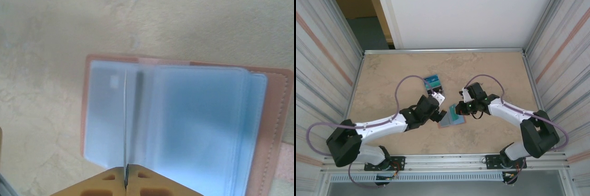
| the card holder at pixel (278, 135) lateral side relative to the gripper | right |
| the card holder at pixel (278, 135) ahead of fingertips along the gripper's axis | 1.2 in |
